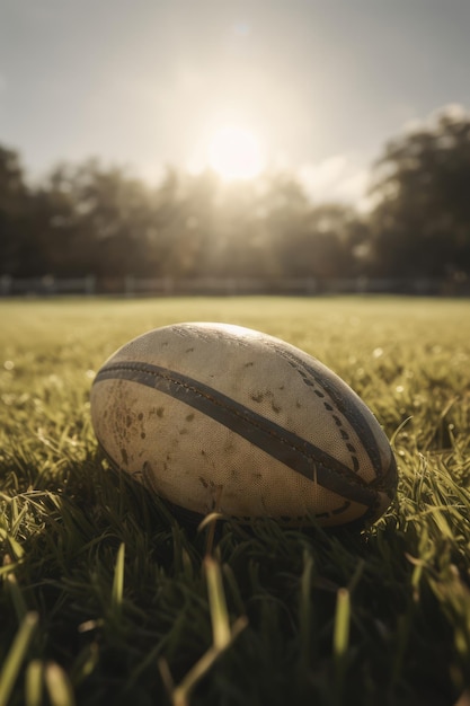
- Which sits further from the lens, the grass blade at column 216, row 605 or the rugby ball at column 240, row 429?
- the rugby ball
- Straight-line distance, the grass blade at column 216, row 605 to the rugby ball at column 240, row 429?
- 21.2 centimetres
- depth of pixel column 290, row 521
- 56.4 centimetres
- Range to pixel column 223, row 397?
- 58.6 centimetres
- What distance separates pixel column 9, row 461 from the camera?
- 74.9 centimetres
- Find the depth of pixel column 373, row 501.
- 56.1 centimetres
